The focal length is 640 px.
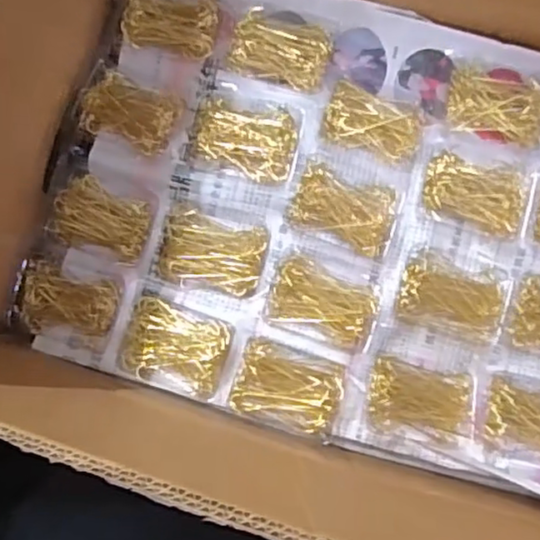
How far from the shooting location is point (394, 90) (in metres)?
0.487

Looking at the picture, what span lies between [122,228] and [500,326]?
0.275 m

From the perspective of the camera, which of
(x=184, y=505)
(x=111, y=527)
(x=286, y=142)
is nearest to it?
(x=184, y=505)

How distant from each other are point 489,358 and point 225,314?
19.6cm

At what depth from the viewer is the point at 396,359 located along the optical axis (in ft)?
1.494

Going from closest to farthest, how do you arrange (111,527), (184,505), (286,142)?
1. (184,505)
2. (111,527)
3. (286,142)

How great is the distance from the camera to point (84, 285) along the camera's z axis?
45.1 cm

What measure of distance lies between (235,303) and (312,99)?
6.24 inches

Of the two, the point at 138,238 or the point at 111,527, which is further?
the point at 138,238

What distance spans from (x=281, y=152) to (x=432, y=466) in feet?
0.814

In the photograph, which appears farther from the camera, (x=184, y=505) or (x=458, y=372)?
(x=458, y=372)

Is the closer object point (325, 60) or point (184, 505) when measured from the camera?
point (184, 505)

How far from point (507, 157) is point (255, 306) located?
0.218 m

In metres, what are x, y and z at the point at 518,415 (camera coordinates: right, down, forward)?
(0.168, 0.098, 0.455)

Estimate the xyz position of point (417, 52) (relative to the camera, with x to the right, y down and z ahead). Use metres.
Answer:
(0.109, -0.162, 0.483)

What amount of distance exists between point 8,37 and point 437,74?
31.2cm

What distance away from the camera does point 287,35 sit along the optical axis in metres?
0.460

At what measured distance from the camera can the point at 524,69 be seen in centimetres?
48.3

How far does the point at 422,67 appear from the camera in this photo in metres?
0.486

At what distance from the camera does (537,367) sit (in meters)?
0.484

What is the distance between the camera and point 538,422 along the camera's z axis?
45.8cm

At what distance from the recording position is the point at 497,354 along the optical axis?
1.592ft

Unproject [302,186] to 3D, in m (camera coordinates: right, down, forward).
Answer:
(0.021, -0.058, 0.446)
